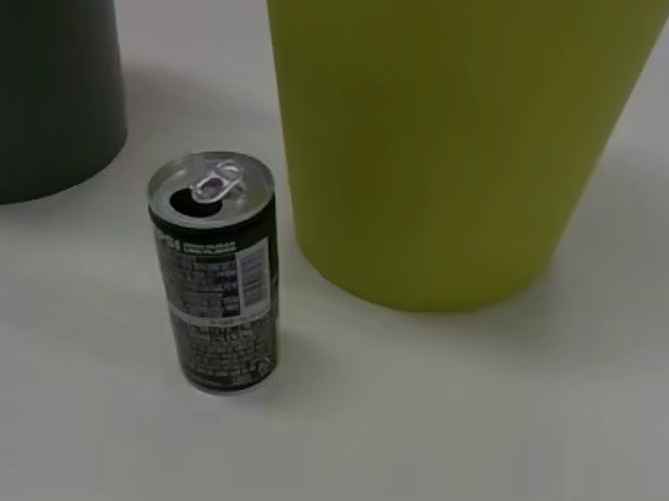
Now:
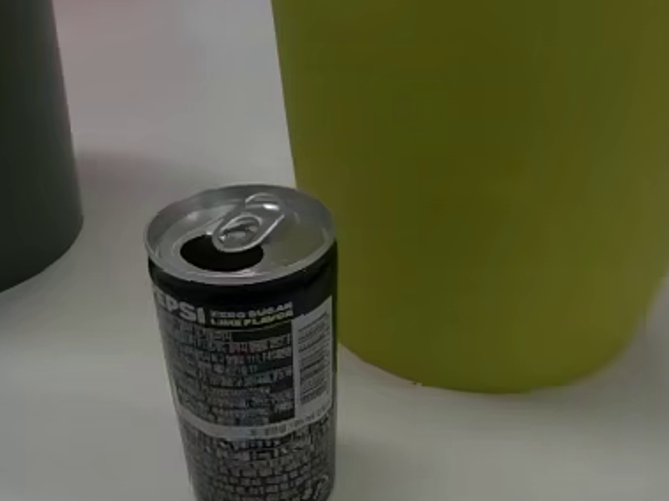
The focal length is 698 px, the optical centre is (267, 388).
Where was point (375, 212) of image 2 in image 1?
[327, 169]
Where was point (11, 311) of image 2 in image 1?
[64, 210]
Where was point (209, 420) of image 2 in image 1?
[184, 311]
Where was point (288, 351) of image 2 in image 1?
[234, 272]
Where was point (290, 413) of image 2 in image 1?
[237, 312]
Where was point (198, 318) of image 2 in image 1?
[176, 246]
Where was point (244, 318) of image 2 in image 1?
[203, 249]
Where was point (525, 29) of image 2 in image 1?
[417, 61]
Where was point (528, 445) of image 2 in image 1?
[426, 352]
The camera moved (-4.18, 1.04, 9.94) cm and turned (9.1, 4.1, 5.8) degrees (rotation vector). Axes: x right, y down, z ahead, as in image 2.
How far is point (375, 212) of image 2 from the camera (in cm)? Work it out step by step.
Same point in image 1: (327, 169)
Lens distortion: small
Without the rotation = (327, 169) rotated by (-9.1, -4.1, -5.8) degrees = (260, 284)
Disparity in x = 260 − 375 = -115 px
Pixels from centre = 260 − 267 = -7 px
Depth = (focal length × move right − pixels from centre × move ahead) ÷ disparity = (698 × (-4.18) − (-7) × 9.94) ÷ (-115) = (-2917.64 − (-69.58)) ÷ (-115) = -2848.06 ÷ (-115) = 24.8 cm
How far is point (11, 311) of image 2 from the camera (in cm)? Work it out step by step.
Same point in image 1: (64, 210)
Lens distortion: small
Without the rotation = (64, 210) rotated by (-9.1, -4.1, -5.8) degrees = (3, 345)
Disparity in y = 345 − 311 = 34 px
Pixels from centre = 345 − 388 = -43 px
Depth = (focal length × move down − pixels from centre × move ahead) ÷ disparity = (698 × 1.04 − (-43) × 9.94) ÷ 34 = (725.92 − (-427.42)) ÷ 34 = 1153.34 ÷ 34 = 33.9 cm
